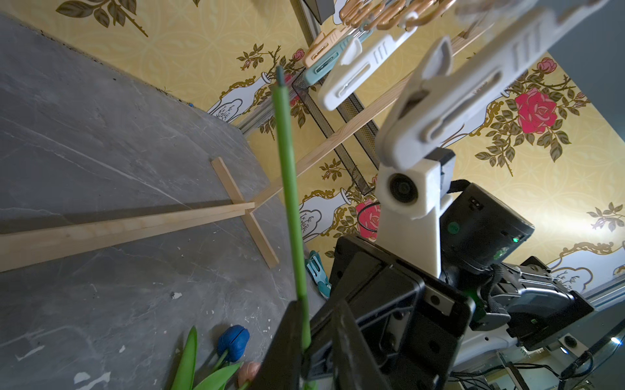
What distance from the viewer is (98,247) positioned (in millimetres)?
226

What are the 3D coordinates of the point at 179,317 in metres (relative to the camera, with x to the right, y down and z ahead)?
(-0.164, 0.146, 0.265)

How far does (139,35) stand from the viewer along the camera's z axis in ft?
1.375

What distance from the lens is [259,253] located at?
1.591 ft

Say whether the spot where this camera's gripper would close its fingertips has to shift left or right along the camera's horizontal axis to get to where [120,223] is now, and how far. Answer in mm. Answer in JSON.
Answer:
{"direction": "left", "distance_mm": 196}

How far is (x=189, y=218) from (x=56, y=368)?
168 millimetres

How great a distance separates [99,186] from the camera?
0.879 ft

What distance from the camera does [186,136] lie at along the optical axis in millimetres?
489

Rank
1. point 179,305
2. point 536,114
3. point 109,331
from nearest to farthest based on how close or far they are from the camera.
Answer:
point 109,331
point 179,305
point 536,114

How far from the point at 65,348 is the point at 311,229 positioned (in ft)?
2.195

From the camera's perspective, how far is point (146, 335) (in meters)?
0.227

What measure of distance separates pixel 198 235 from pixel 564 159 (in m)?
0.999

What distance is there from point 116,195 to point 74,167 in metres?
0.048

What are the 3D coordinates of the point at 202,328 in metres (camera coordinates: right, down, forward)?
(-0.144, 0.170, 0.283)

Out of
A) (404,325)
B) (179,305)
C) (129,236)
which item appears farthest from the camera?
(179,305)

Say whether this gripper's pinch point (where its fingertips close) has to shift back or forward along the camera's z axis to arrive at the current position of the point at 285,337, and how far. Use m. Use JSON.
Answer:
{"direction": "back", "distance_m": 0.022}

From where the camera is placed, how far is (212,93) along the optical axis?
641 millimetres

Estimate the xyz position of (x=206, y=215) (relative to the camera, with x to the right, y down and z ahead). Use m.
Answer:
(-0.169, 0.038, 0.341)

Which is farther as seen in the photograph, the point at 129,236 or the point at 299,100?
the point at 299,100

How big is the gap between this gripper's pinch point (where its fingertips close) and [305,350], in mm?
14

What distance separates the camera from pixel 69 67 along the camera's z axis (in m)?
0.324

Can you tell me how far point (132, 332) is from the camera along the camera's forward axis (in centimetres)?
21.9

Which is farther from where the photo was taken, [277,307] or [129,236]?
[277,307]

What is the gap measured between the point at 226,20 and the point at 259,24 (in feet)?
0.292

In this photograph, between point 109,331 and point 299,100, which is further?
point 299,100

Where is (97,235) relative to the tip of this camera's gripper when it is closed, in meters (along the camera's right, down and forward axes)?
(-0.199, -0.010, 0.104)

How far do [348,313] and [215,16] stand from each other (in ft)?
1.965
